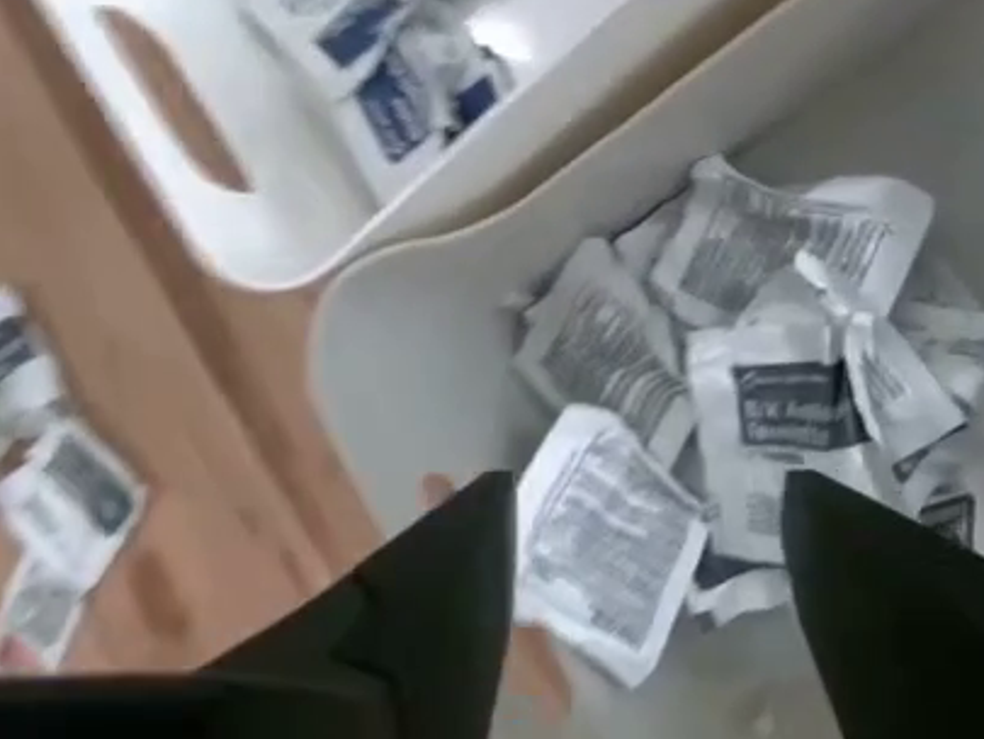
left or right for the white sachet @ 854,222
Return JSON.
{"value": "right"}
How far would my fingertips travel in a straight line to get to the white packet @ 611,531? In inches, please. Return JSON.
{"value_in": 2.9}
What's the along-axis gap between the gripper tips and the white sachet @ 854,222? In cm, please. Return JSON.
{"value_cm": 7.8}
